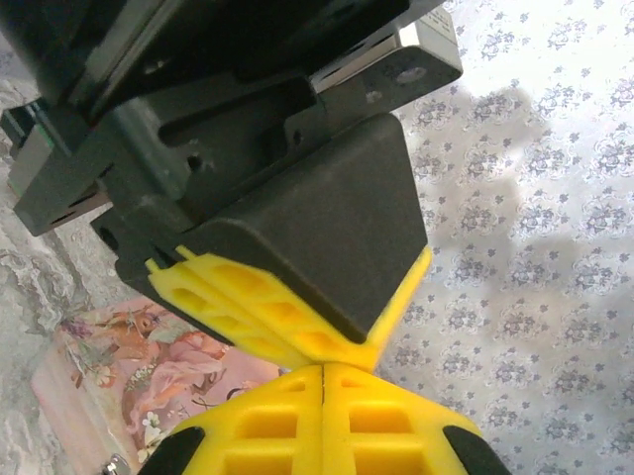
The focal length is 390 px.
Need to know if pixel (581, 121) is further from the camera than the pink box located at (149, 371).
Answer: yes
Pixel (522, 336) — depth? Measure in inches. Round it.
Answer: 25 inches
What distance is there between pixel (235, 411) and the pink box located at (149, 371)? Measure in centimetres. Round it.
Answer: 30 centimetres
